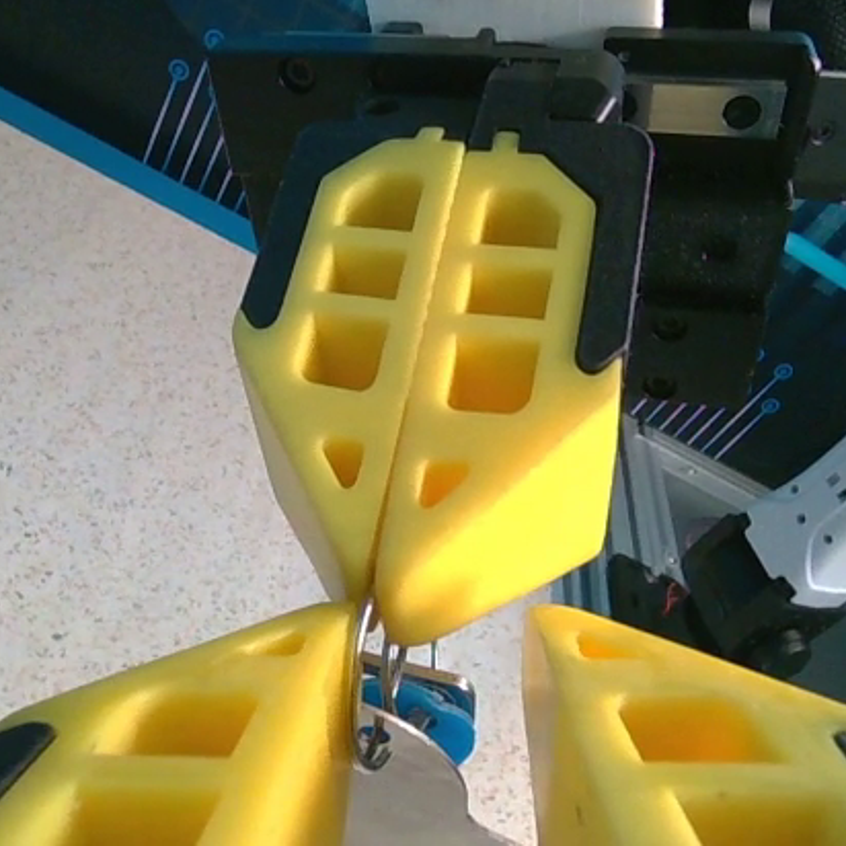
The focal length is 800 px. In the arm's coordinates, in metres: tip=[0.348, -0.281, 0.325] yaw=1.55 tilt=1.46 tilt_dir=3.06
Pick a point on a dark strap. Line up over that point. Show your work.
Dark strap: at (812, 3)
Going straight down, the gripper lands at: (442, 645)
Offset right in the image ≈ 0.055 m
Offset up in the image ≈ 0.144 m
Image right, in the arm's axes = (cos(yaw), sin(yaw)) = (cos(1.55), sin(1.55)) = (0.021, 1.000)
Image up, in the arm's axes = (-sin(yaw), cos(yaw)) = (-1.000, 0.021)
Move = offset right × image right + offset up × image up = 0.055 × (0.021, 1.000) + 0.144 × (-1.000, 0.021) = (-0.143, 0.058) m
Goal = tip + move = (0.348, -0.281) + (-0.143, 0.058) = (0.205, -0.223) m
Length of the move = √((-0.143)² + 0.058²) = 0.154 m
Lined up already (within 0.02 m)? 0.154 ≥ 0.02, so no
